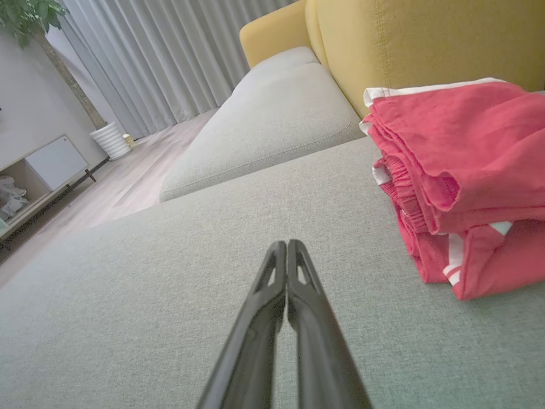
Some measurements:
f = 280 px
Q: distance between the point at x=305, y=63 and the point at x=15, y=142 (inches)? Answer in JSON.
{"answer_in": 104.5}
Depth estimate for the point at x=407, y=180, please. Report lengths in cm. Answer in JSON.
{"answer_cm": 19.3}
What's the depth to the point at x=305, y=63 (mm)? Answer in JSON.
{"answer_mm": 1612}
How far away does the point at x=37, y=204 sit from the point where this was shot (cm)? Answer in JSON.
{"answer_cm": 229.7}
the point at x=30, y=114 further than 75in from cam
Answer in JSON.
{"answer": true}
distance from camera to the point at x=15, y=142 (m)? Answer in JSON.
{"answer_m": 2.549}
